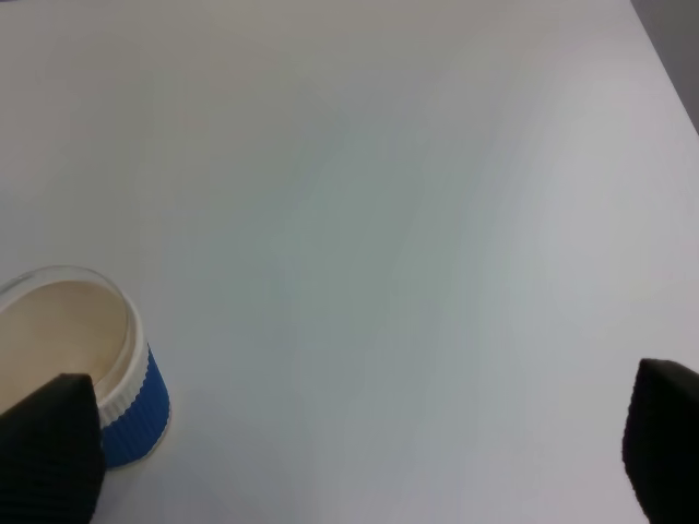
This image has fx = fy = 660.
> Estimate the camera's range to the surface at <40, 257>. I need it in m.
0.428 m.
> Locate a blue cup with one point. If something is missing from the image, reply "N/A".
<140, 419>
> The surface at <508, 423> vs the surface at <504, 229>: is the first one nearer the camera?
Yep.
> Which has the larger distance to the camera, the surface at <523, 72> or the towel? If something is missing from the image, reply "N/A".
N/A
